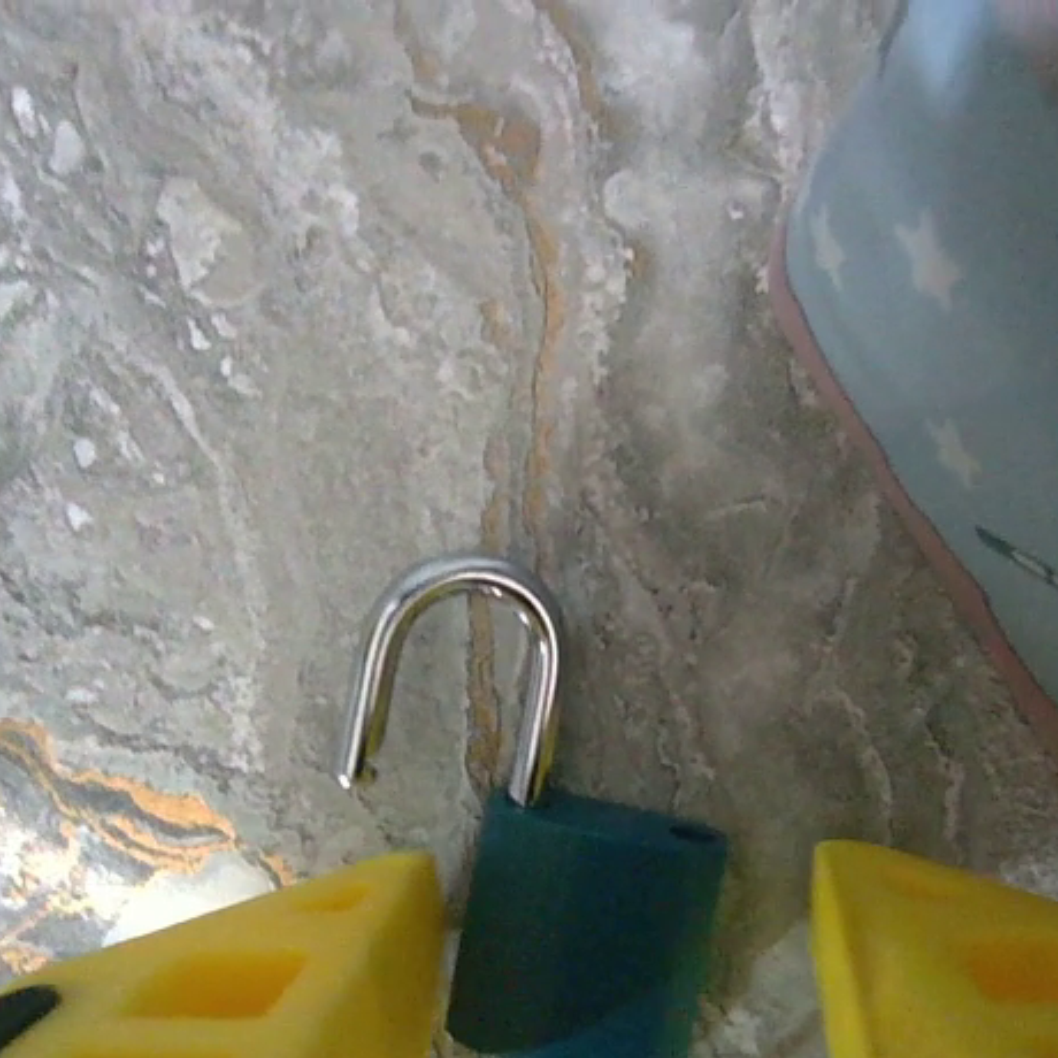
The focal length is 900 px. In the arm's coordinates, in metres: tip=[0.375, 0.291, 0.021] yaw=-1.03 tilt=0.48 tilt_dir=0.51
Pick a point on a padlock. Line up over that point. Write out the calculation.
Padlock: pixel (592, 907)
Going straight down, the gripper lands at: (628, 891)
Offset right in the image: about -0.003 m
Offset up in the image: about 0.002 m
Image right, in the arm's axes = (cos(yaw), sin(yaw)) = (cos(-1.03), sin(-1.03)) = (0.515, -0.857)
Image up, in the arm's axes = (-sin(yaw), cos(yaw)) = (0.857, 0.515)
Move = offset right * image right + offset up * image up = -0.003 * (0.515, -0.857) + 0.002 * (0.857, 0.515) = (0.000, 0.004) m
New position = tip + move = (0.375, 0.291) + (0.000, 0.004) = (0.375, 0.295) m
Length of the move = sqrt(0.000^2 + 0.004^2) = 0.004 m
Lined up before the move (within 0.02 m)? 0.004 < 0.02, so yes
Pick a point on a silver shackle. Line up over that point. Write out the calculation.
Silver shackle: pixel (433, 580)
Going straight down, the gripper lands at: (628, 891)
Offset right in the image: about -0.020 m
Offset up in the image: about 0.033 m
Image right, in the arm's axes = (cos(yaw), sin(yaw)) = (cos(-1.03), sin(-1.03)) = (0.515, -0.857)
Image up, in the arm's axes = (-sin(yaw), cos(yaw)) = (0.857, 0.515)
Move = offset right * image right + offset up * image up = -0.020 * (0.515, -0.857) + 0.033 * (0.857, 0.515) = (0.018, 0.034) m
New position = tip + move = (0.375, 0.291) + (0.018, 0.034) = (0.393, 0.325) m
Length of the move = sqrt(0.018^2 + 0.034^2) = 0.038 m
Lined up before the move (within 0.02 m)? 0.038 >= 0.02, so no
